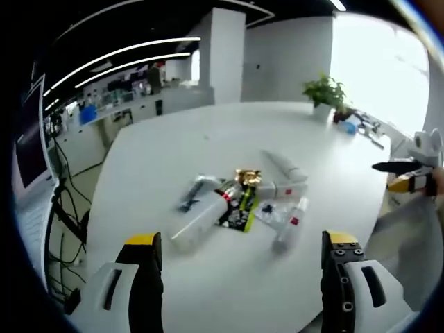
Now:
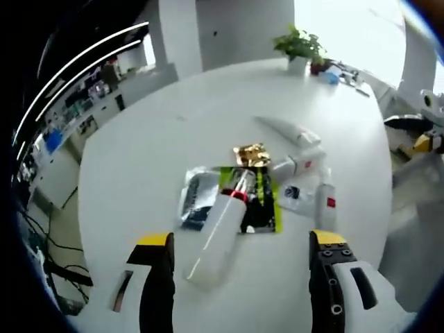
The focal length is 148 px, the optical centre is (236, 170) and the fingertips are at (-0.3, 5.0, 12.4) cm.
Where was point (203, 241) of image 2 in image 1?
[190, 218]
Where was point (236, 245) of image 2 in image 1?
[211, 231]
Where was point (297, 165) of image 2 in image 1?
[277, 190]
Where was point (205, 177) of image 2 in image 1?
[208, 183]
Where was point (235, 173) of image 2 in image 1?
[228, 183]
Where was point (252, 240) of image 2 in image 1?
[224, 231]
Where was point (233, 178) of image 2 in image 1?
[225, 185]
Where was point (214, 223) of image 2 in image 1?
[202, 210]
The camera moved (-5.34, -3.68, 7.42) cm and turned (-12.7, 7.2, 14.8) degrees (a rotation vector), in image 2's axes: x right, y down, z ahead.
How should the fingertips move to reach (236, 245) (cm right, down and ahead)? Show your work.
Same point in image 1: (211, 231)
Lens distortion: small
Without the rotation = (211, 231) rotated by (12.7, -7.2, -14.8) degrees = (206, 203)
Shift in y = 203 - 245 = -42 px
Pixels from centre = 203 - 170 = 33 px
Depth = (focal length * move down - pixels from centre * move ahead) / shift = (148 * (-3.68) - 33 * 7.42) / (-42) = (-544.64 - 244.86) / (-42) = -789.5 / (-42) = 18.8 cm
Right of the camera ~ 0.1 cm
Down from the camera ~ 10.4 cm
From the fingertips = (right, down, depth) - fingertips = (0.1, 10.4, 18.8) - (-0.3, 5.0, 12.4) = (0.4, 5.4, 6.4) cm
If I closed now, would that point be between the fingertips? no
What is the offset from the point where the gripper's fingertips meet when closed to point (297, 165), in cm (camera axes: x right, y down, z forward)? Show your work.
Same point in image 1: (277, 190)
Lens distortion: small
Without the rotation = (277, 190) rotated by (12.7, -7.2, -14.8) degrees = (257, 149)
Shift in x = 257 - 297 = -40 px
Pixels from centre = 257 - 236 = 21 px
Depth = (focal length * move right - pixels from centre * move ahead) / shift = (148 * (-5.34) - 21 * 7.42) / (-40) = (-790.32 - 155.82) / (-40) = -946.14 / (-40) = 23.7 cm
Right of the camera ~ 10.4 cm
Down from the camera ~ -0.9 cm
From the fingertips = (right, down, depth) - fingertips = (10.4, -0.9, 23.7) - (-0.3, 5.0, 12.4) = (10.7, -5.9, 11.3) cm
If I closed now, would that point be between the fingertips? no
